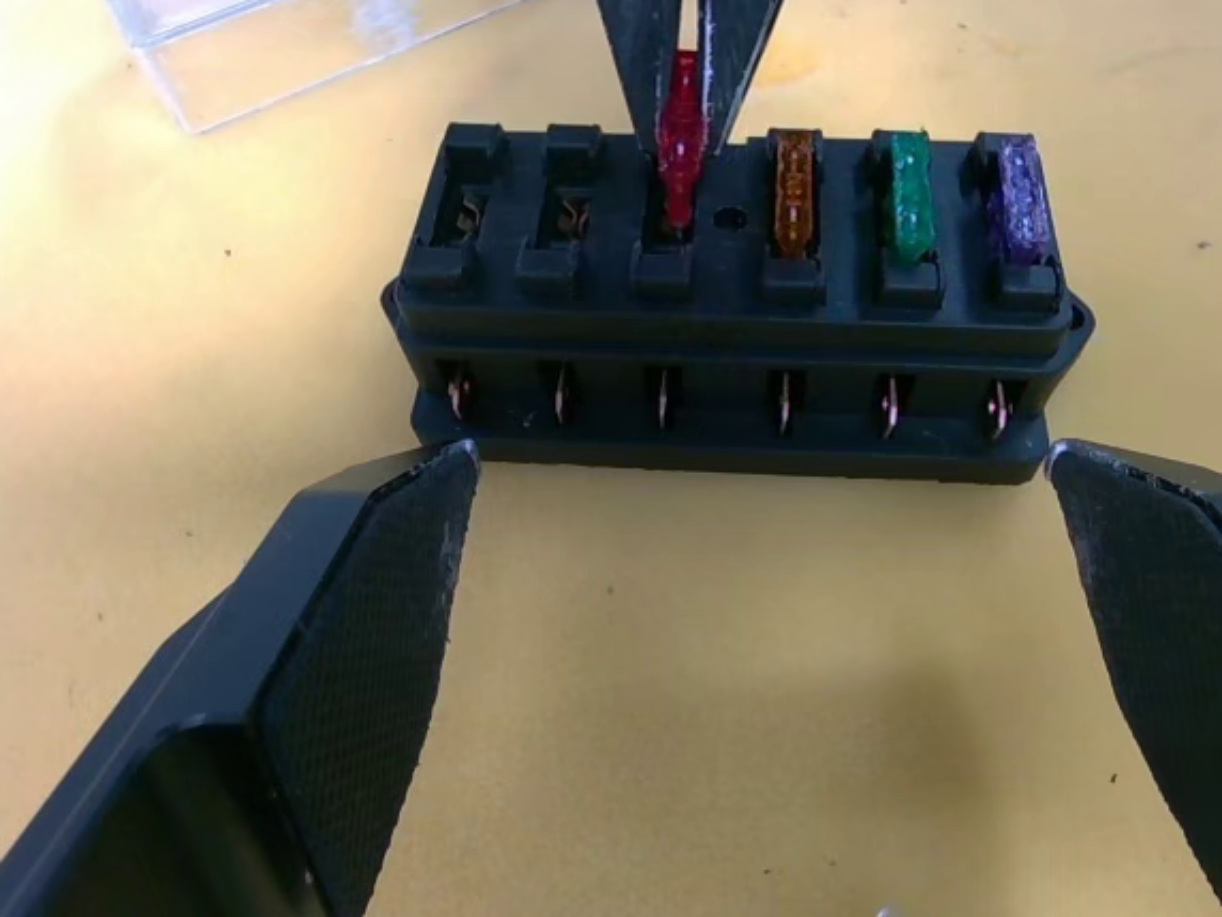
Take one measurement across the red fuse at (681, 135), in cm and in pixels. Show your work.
Actual size: about 2.4 cm
Endpoints: (674, 229), (688, 50)
Apparent size = sqrt((688 - 674)^2 + (229 - 50)^2) = 180 px
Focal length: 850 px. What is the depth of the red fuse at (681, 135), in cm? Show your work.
Distance from the camera = focal length * actual size / apparent size = 850 * 2.4 / 180 = 11.3 cm
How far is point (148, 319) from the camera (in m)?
0.15
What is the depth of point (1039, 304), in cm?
11.2
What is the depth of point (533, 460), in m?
0.13
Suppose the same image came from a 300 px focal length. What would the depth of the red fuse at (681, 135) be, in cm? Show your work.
Distance from the camera = focal length * actual size / apparent size = 300 * 2.4 / 180 = 4.0 cm
